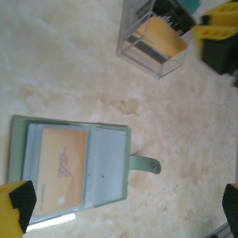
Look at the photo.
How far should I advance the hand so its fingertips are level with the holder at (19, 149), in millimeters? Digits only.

84

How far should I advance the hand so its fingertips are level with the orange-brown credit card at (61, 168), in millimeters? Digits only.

94

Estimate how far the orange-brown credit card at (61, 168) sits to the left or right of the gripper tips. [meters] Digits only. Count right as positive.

-0.072

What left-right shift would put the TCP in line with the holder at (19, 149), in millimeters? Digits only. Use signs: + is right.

-104

